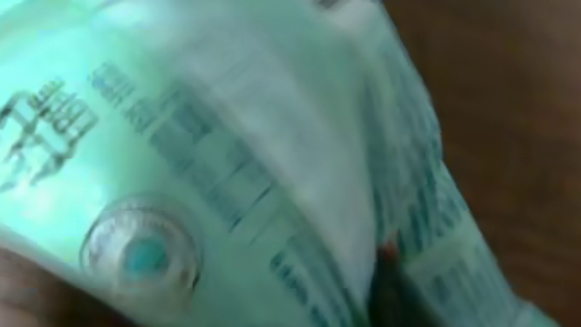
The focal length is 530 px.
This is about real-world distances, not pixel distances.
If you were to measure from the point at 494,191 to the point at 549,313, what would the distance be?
3.7 centimetres

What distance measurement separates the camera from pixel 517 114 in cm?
13.5

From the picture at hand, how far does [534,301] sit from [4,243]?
12.4 cm

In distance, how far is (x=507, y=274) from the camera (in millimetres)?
136

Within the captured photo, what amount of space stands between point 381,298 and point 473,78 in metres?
0.07

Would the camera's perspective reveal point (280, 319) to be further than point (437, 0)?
No

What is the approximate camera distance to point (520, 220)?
0.14 m

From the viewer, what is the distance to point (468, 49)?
0.422 ft

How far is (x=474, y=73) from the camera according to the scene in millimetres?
130

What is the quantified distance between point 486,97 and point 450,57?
0.01m

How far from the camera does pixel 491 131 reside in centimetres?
13.2

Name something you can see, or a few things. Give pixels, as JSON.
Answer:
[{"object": "pale green packet", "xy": [214, 161]}]

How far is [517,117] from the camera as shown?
13.5cm

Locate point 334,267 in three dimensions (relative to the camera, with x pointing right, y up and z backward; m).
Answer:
(0.006, -0.014, -0.075)

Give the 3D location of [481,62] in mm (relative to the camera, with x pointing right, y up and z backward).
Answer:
(48, 26, -130)

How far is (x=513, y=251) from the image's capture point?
13.6cm
